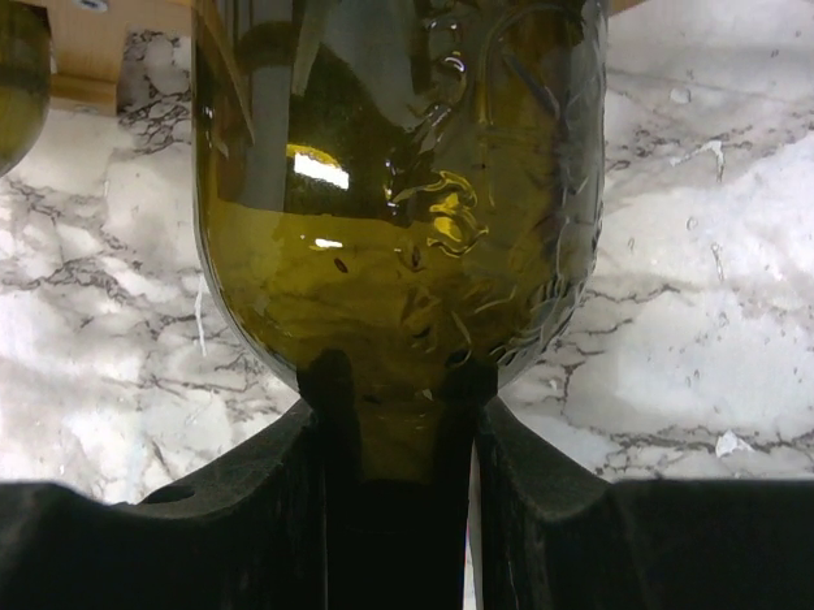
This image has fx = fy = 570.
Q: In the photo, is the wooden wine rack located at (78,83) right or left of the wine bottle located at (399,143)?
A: left
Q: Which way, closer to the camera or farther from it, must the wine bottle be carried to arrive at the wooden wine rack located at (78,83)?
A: farther
